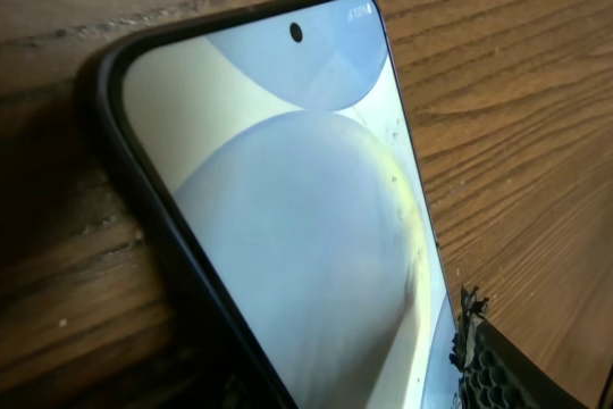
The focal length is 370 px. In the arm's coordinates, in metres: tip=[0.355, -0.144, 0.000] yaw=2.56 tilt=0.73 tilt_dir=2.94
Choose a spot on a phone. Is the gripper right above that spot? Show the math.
Phone: pixel (238, 102)
Where the gripper would land: (335, 322)
Offset right in the image ≈ -0.024 m
Offset up in the image ≈ 0.057 m
Image right, in the arm's axes = (cos(yaw), sin(yaw)) = (cos(2.56), sin(2.56)) = (-0.836, 0.549)
Image up, in the arm's axes = (-sin(yaw), cos(yaw)) = (-0.549, -0.836)
Move = offset right * image right + offset up * image up = -0.024 * (-0.836, 0.549) + 0.057 * (-0.549, -0.836) = (-0.011, -0.061) m
Target = tip + move = (0.355, -0.144) + (-0.011, -0.061) = (0.344, -0.205) m
Distance to move = sqrt((-0.011)^2 + (-0.061)^2) = 0.062 m
Lined up (within 0.02 m)? 0.062 >= 0.02, so no
